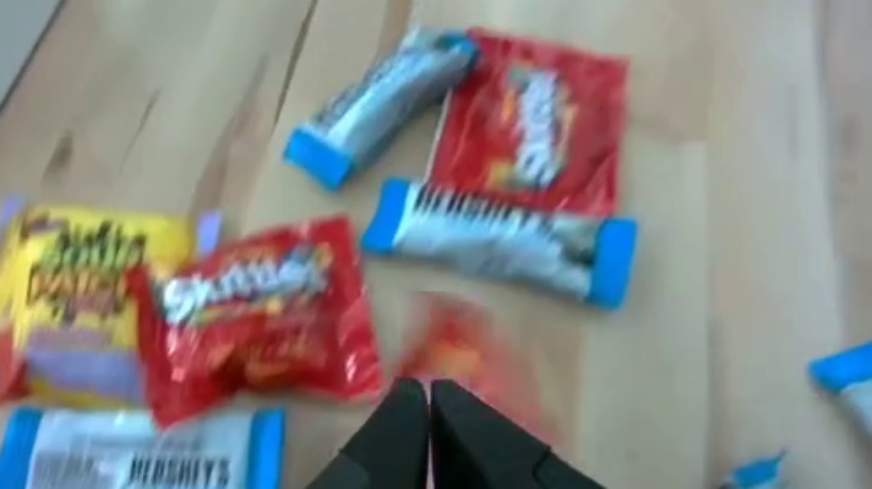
Question: Sweeping across the image from its left edge, which of the red packet at pixel (533, 119) or the yellow Sour Patch packet at pixel (55, 352) would the gripper draw level with first?
Answer: the yellow Sour Patch packet

Question: If the image is read out row by row starting from the top, is the yellow Sour Patch packet at pixel (55, 352) reached after the red packet at pixel (533, 119)?
Answer: yes

Question: Is the yellow Sour Patch packet at pixel (55, 352)'s center x pixel coordinate less than the red packet at pixel (533, 119)'s?
Answer: yes

Question: A caption banner slides in from one edge of the photo. From which edge, top or bottom, must it come to cover the yellow Sour Patch packet at pixel (55, 352) before the red packet at pixel (533, 119)?
Answer: bottom

